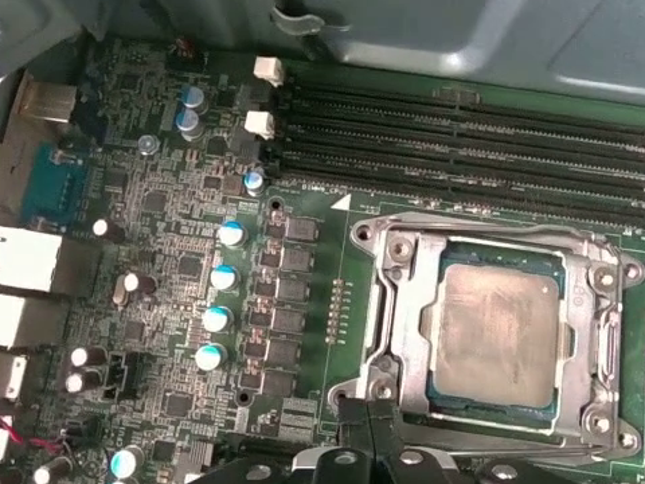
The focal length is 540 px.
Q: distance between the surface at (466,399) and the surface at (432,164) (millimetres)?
80
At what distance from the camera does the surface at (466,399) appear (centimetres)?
17.3
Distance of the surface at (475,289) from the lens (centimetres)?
17.6
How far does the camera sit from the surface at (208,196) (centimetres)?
19.0
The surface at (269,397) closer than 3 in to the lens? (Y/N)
N.
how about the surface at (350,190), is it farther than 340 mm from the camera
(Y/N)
N.
